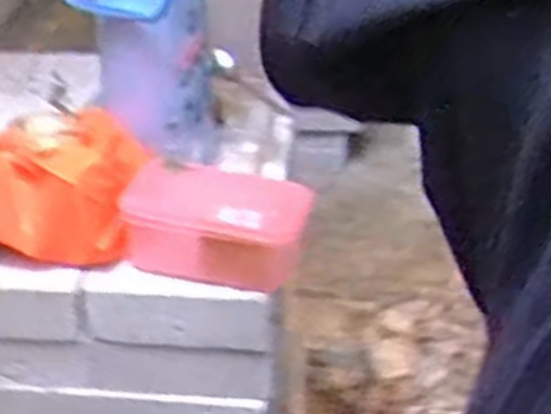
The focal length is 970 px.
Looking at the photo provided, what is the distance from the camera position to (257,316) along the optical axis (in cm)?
98.1

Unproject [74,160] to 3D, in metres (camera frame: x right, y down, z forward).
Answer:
(-0.207, -0.048, 0.989)

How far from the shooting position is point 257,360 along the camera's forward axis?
1.010m

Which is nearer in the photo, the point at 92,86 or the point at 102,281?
the point at 102,281

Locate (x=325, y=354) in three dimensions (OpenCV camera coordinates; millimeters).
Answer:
(106, 315, 2073)

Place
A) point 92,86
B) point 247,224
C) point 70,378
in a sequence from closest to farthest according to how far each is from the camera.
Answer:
1. point 247,224
2. point 70,378
3. point 92,86

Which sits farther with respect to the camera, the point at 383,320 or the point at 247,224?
the point at 383,320

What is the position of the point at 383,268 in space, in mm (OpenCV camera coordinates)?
(252, 144, 2278)

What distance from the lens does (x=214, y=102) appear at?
45.70 inches

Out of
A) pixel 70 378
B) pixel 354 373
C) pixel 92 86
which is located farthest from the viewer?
pixel 354 373

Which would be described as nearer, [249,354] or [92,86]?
[249,354]

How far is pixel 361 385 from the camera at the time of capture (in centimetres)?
203.1

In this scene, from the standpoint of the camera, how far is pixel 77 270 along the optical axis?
3.226ft

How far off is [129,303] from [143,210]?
4.12 inches

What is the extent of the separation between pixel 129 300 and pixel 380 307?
4.229ft

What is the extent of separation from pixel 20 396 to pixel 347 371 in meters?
1.093

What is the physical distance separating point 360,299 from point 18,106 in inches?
43.60

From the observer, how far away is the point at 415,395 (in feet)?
6.535

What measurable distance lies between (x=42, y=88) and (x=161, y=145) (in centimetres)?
35.3

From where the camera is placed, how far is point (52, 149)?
3.263 feet

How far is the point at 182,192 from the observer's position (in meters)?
0.960

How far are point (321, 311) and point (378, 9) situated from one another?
1.935 meters

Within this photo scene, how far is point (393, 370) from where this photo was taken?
2.061m
